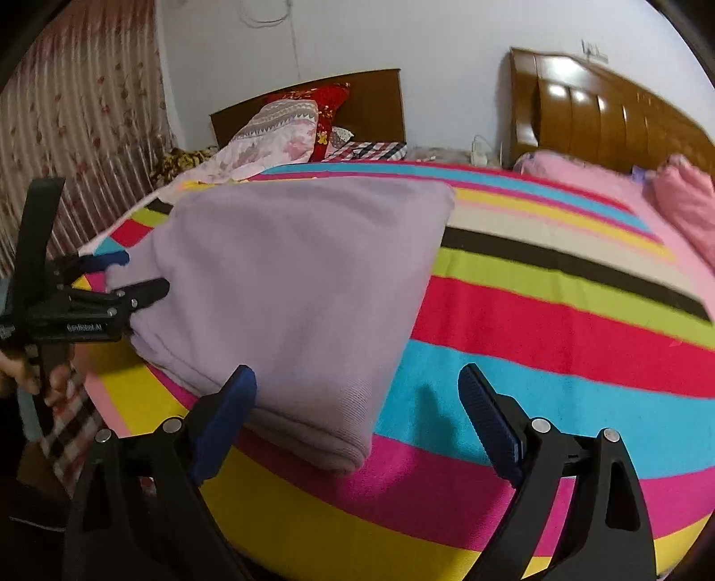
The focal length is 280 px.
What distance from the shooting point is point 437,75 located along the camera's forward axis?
110.5cm

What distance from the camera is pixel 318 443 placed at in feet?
0.303

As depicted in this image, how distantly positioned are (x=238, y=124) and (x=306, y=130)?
96.2 centimetres

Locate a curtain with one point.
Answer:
(80, 142)

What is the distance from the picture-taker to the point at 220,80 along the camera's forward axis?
4.608ft

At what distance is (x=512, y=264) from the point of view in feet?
0.706

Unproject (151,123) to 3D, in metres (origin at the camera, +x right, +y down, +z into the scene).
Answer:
(-1.704, -1.416, 1.440)

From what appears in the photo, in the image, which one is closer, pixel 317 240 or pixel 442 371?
pixel 442 371

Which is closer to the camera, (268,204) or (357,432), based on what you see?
(357,432)

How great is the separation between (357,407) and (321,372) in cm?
2.1

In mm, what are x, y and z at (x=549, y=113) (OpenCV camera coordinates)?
(931, -887, 881)

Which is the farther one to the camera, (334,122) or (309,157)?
(334,122)

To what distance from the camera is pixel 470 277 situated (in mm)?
208

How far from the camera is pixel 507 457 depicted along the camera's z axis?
6.4 cm

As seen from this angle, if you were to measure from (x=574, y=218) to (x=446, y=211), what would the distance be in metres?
0.215

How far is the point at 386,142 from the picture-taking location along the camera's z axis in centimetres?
145.5

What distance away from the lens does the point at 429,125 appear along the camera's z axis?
4.369 ft

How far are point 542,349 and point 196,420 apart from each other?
0.607 feet
